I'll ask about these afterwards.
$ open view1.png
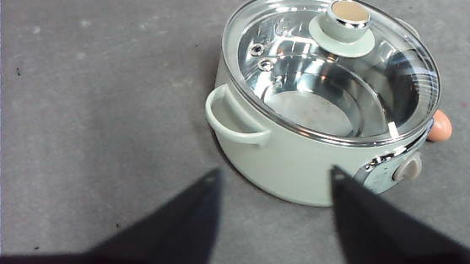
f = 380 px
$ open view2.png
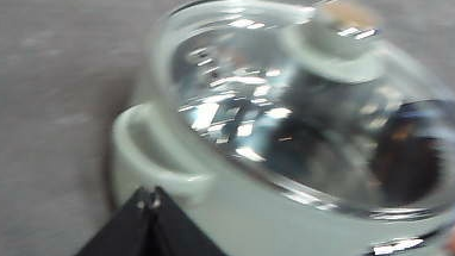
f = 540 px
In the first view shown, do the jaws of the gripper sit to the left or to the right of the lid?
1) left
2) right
1
